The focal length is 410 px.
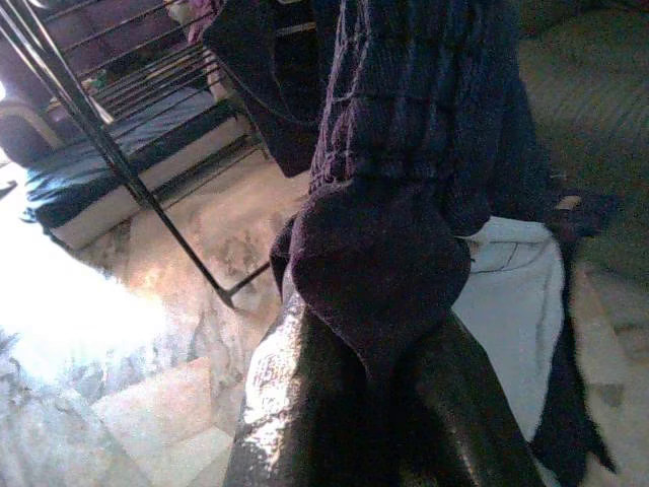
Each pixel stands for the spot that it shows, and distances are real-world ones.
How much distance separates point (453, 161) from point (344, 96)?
24mm

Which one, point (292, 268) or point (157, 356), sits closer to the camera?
point (292, 268)

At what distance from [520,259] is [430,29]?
0.073 metres

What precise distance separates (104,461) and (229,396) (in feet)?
0.980

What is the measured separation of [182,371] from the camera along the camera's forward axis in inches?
39.42

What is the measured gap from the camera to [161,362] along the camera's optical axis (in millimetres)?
1035

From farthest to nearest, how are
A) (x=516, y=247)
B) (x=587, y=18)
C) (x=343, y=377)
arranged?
(x=587, y=18) > (x=516, y=247) > (x=343, y=377)

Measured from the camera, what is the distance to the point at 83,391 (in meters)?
1.035

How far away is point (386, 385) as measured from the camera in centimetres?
6.2

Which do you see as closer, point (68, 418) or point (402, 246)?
point (402, 246)

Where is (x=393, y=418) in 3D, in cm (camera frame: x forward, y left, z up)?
(6.1, -1.0, -2.6)

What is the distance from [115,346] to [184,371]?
261 millimetres

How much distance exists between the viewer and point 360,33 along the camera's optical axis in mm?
76

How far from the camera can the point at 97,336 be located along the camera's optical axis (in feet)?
3.812

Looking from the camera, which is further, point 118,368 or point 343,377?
point 118,368

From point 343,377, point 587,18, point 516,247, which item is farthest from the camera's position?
point 587,18

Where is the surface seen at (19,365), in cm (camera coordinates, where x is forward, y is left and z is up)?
(115.4, 88.3, -35.6)

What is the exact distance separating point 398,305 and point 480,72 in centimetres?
4.8

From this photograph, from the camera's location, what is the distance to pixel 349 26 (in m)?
0.078

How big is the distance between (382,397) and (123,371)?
116.5 cm

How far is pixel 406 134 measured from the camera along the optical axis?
74 millimetres

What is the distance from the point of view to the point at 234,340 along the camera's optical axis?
3.362 ft

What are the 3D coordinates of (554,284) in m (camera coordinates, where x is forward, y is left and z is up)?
(0.126, -0.070, -0.013)
